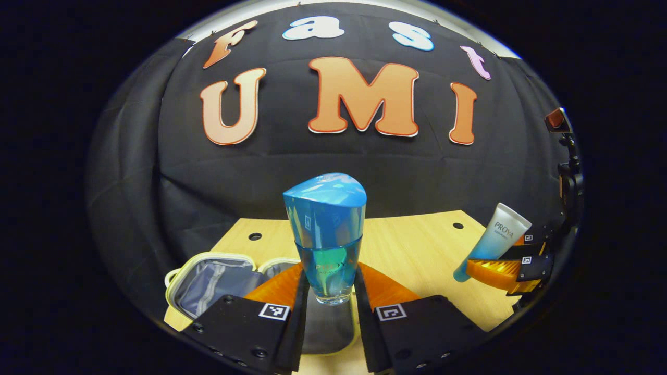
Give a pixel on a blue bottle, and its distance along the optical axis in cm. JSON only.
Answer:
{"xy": [325, 234], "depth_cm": 7.7}

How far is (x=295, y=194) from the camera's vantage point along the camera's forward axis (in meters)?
0.074

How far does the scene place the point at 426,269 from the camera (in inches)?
14.84

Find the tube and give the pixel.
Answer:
[495,239]

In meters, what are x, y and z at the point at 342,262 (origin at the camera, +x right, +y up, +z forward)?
(0.006, -0.050, 0.090)

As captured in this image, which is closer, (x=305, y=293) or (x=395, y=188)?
(x=305, y=293)

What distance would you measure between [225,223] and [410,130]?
2.905 feet

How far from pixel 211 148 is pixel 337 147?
47.2cm

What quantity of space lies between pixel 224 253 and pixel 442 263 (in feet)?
2.113

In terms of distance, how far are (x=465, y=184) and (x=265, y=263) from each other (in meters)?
0.880

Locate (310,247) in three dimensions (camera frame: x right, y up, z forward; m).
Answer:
(-0.012, -0.036, 0.083)

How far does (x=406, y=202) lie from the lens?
2.102 feet

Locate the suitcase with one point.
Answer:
(208,284)

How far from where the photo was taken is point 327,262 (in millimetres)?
88

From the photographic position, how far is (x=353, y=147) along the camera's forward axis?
522 mm

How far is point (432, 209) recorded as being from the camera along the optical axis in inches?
26.37

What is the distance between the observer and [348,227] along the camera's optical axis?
80mm

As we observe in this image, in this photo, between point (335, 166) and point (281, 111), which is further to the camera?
point (335, 166)

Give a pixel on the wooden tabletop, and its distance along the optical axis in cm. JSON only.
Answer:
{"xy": [417, 245], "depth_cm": 49.4}

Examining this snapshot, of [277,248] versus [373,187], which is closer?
[277,248]

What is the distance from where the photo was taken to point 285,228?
58.5 centimetres
